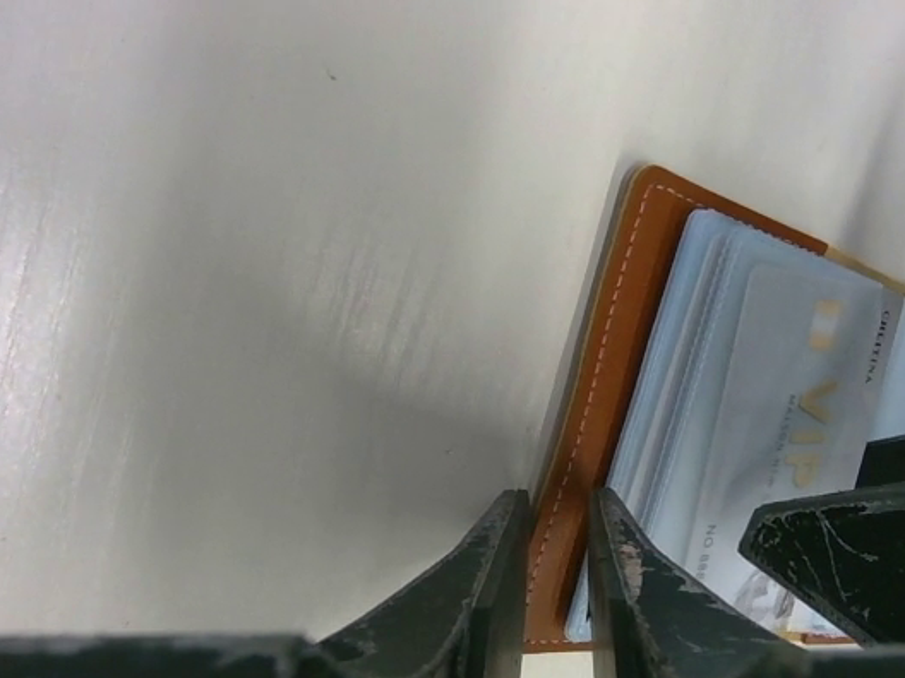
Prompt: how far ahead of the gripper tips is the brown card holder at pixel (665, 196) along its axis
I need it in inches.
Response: 1.7 in

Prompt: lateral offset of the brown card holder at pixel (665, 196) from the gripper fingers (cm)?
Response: right: 2.2 cm

